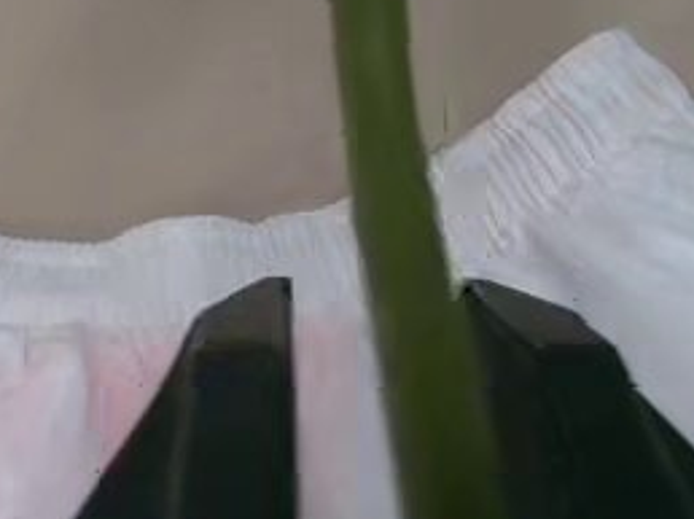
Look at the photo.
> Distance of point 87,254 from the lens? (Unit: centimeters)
Approximately 25.5 centimeters.
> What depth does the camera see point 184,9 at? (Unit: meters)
Approximately 0.316 meters.
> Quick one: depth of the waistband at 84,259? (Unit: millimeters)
Approximately 254 millimeters.
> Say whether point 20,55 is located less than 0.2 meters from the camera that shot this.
No.
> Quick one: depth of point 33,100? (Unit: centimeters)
Approximately 30.1 centimeters.
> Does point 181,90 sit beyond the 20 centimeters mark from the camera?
Yes.
